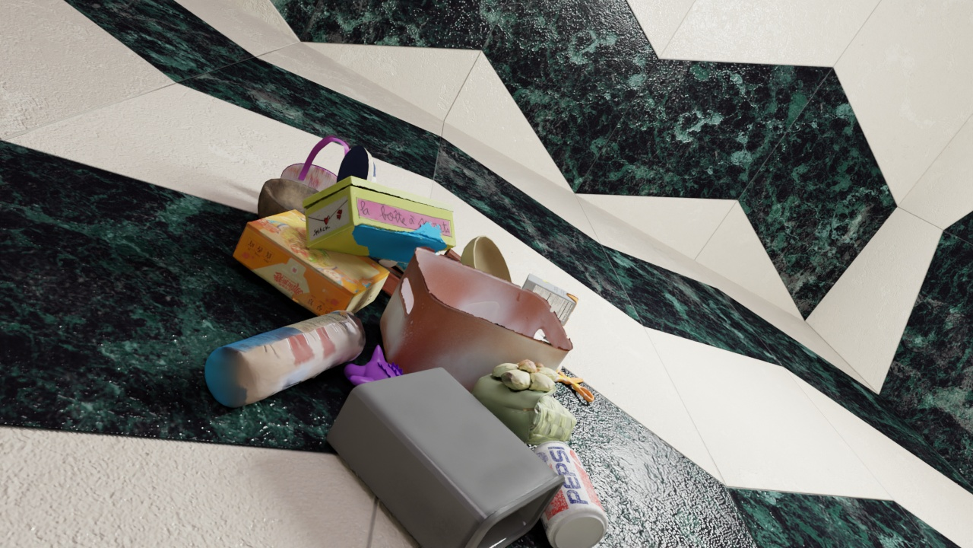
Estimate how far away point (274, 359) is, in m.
0.838
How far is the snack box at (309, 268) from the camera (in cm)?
109.4
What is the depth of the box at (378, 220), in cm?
109.9
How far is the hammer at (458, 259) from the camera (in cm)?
138.6
